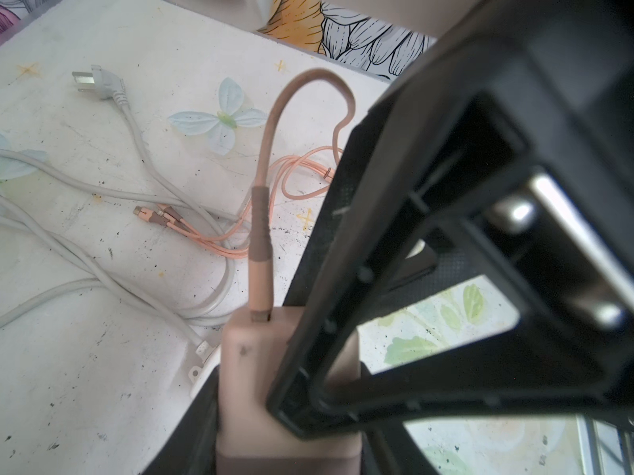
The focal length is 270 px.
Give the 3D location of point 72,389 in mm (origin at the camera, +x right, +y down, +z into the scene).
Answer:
(-183, 106, 185)

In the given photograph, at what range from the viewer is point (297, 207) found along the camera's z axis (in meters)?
0.288

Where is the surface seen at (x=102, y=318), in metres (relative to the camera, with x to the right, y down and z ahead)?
(-0.179, 0.062, 0.206)

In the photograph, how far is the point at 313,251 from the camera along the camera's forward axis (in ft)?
0.319

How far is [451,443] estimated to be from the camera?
23.7cm

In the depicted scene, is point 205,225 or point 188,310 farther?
point 205,225

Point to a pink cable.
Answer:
[262, 230]

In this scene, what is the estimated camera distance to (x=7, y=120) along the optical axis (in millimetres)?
248

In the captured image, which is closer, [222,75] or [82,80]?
[82,80]

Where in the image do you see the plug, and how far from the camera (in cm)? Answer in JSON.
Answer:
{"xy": [247, 370], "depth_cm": 7.2}

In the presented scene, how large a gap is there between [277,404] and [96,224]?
0.862 ft

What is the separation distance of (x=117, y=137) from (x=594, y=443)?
533 millimetres

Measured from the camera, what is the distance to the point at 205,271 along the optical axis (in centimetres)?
24.0

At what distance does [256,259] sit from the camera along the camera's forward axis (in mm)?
82

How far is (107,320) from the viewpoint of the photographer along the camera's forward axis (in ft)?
0.676

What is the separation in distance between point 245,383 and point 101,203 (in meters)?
0.264

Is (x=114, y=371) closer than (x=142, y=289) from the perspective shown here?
Yes

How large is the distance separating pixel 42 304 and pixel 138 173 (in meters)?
0.136

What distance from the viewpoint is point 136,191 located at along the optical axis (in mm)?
253
